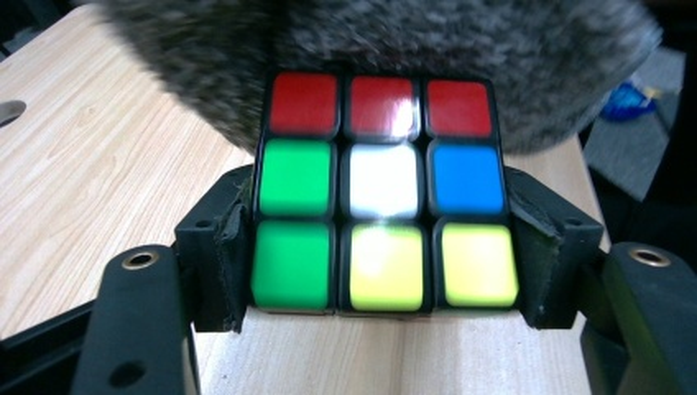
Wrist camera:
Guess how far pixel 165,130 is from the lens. 12.0 inches
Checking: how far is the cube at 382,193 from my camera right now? 3.2 inches
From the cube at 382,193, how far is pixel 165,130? 11.2 inches
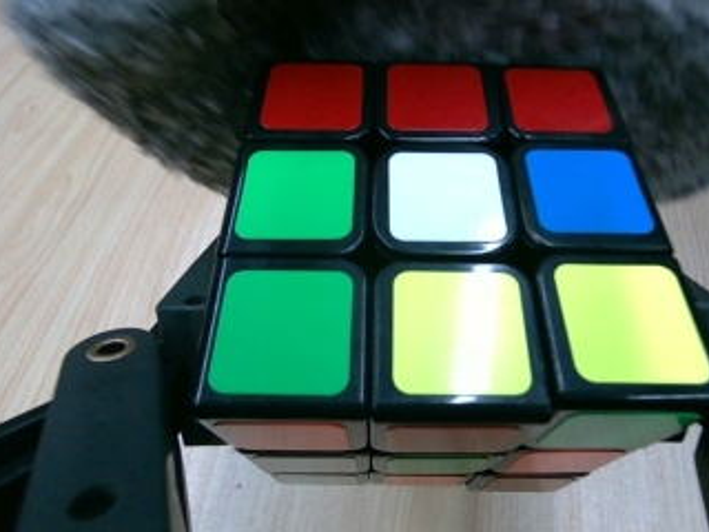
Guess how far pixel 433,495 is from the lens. 6.2 inches
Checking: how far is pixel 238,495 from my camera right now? 6.7 inches
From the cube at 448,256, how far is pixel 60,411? 2.1 inches
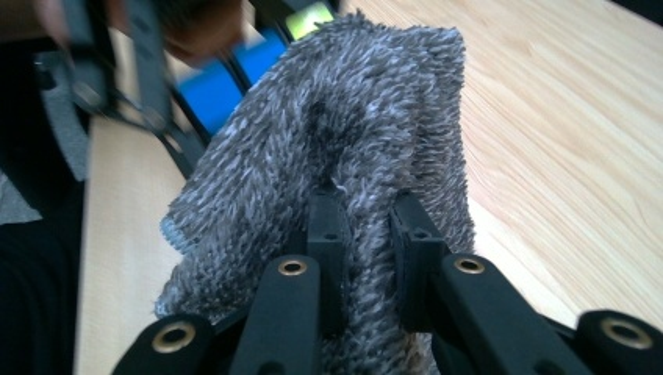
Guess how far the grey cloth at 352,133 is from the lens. 3.7 inches
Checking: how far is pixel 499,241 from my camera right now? 8.4 inches
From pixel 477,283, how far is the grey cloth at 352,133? 2.0 inches
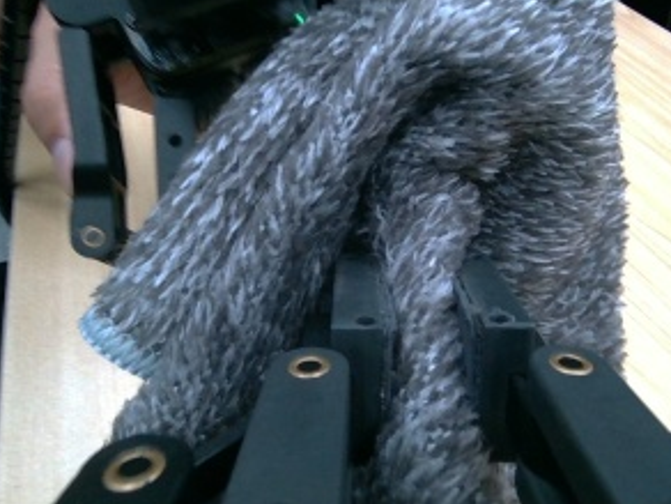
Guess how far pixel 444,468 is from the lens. 2.8 inches
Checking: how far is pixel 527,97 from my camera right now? 3.0 inches
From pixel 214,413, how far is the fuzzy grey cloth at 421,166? 2.0 inches
